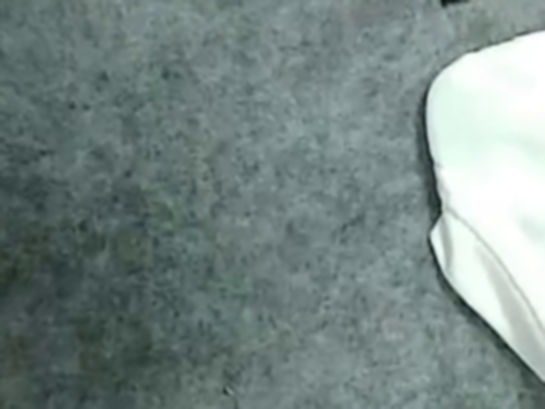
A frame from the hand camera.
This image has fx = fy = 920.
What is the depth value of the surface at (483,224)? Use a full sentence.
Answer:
The camera sees the surface at (483,224) at a depth of 246mm.
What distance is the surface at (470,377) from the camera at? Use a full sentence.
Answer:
From where the picture was taken, the surface at (470,377) is about 260mm away.
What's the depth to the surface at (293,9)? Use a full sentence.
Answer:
The z-distance from the camera to the surface at (293,9) is 253mm.
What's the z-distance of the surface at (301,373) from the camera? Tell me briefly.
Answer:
The depth of the surface at (301,373) is 259mm.
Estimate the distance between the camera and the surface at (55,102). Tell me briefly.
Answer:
The surface at (55,102) sits 253mm from the camera.
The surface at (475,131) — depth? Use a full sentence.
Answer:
The estimated depth of the surface at (475,131) from the camera is 246mm.
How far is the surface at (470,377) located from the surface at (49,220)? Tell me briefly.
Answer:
Straight-line distance, the surface at (470,377) to the surface at (49,220): 124mm.
